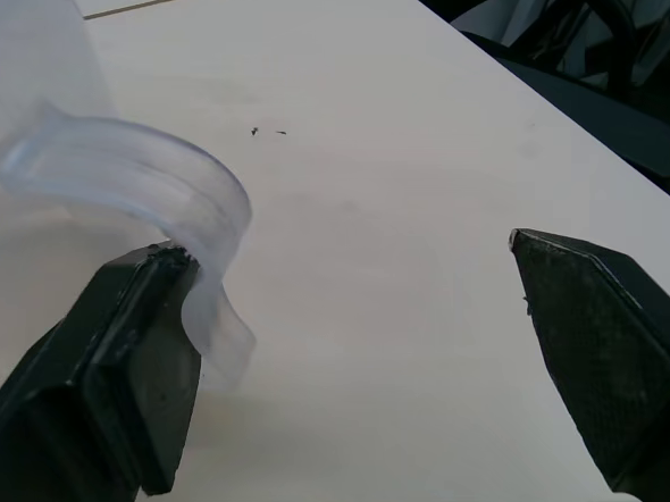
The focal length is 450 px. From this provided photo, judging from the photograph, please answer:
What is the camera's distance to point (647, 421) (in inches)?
2.39

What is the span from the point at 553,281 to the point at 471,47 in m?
0.268

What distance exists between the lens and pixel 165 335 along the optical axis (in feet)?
0.230

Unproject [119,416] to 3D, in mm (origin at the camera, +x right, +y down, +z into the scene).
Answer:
(-30, 23, 61)

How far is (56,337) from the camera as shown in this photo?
0.195 ft

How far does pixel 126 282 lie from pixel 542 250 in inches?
3.00

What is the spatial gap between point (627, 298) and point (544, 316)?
0.072ft

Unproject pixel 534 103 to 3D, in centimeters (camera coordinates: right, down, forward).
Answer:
(11.9, -8.8, 26.5)

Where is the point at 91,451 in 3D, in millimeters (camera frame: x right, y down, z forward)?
(-33, 28, 60)

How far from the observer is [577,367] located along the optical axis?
0.075 meters

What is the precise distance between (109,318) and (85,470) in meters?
0.021

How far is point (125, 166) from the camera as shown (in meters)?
0.079

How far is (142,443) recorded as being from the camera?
64 millimetres

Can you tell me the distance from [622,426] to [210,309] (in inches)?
2.78

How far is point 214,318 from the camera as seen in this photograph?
0.282 feet

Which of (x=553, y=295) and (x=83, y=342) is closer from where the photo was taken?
(x=83, y=342)

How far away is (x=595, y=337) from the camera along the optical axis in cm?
7.1

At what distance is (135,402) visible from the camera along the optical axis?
61 mm
